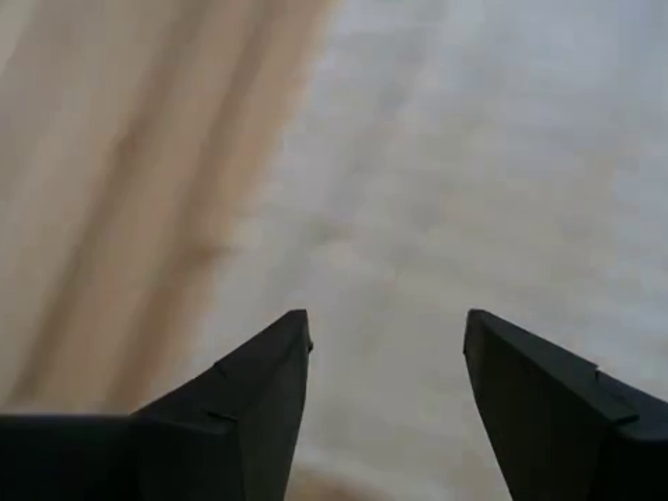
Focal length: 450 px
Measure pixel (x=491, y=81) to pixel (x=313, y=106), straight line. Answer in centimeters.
9.8
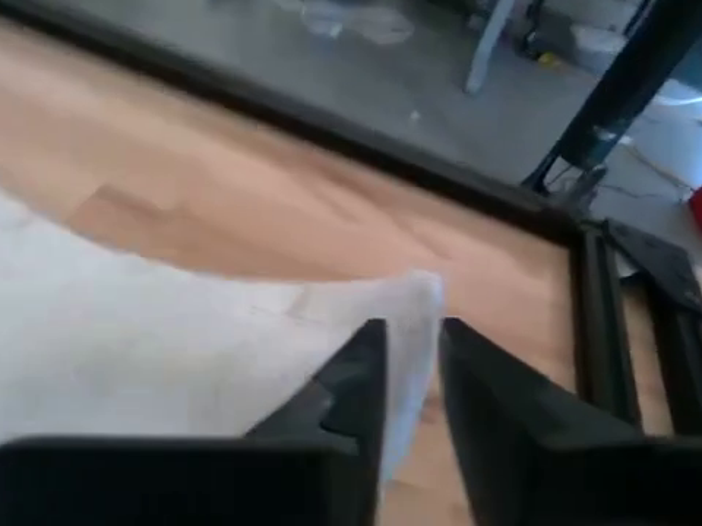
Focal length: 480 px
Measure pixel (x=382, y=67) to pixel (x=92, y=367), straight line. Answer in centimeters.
198.4
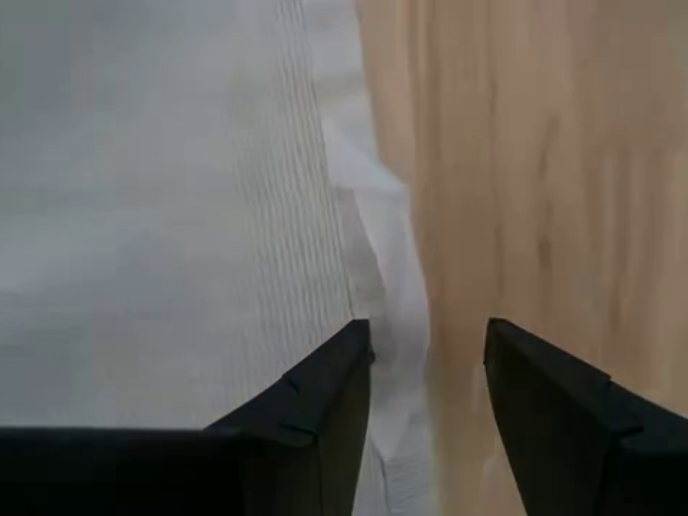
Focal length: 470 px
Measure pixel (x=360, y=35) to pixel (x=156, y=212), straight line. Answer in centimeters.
7.1
